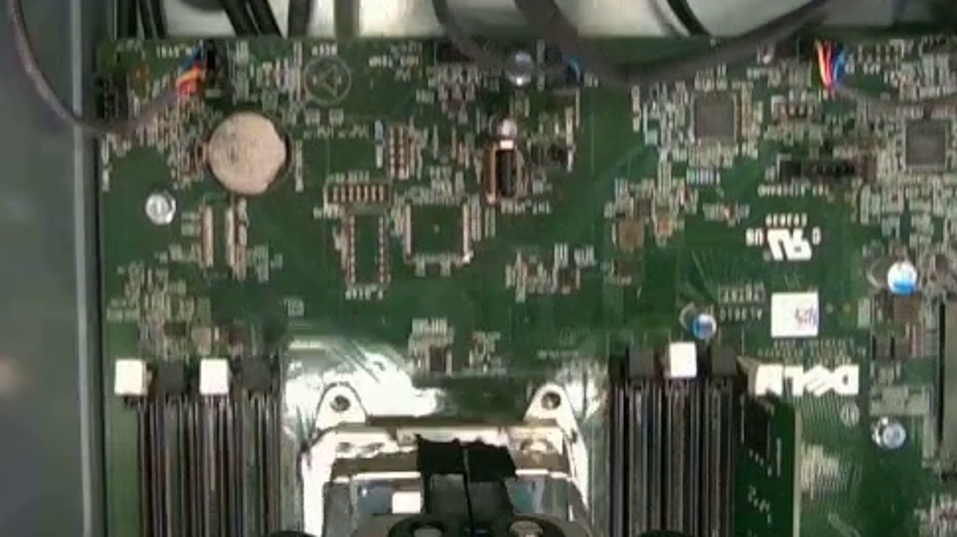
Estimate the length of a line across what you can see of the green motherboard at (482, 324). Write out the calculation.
Real size ~ 22.8 cm
Edges: (103, 320), (946, 329)
Apparent size = sqrt((946 - 103)**2 + (329 - 320)**2) = 843 px
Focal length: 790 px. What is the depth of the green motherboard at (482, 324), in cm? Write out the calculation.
Depth = focal length * real size / apparent size = 790 * 22.8 / 843 = 21.4 cm
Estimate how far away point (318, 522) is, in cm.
20.5
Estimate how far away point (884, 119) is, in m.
0.210
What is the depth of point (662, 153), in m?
0.209
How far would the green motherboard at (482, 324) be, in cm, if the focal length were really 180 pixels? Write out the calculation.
Depth = focal length * real size / apparent size = 180 * 22.8 / 843 = 4.9 cm
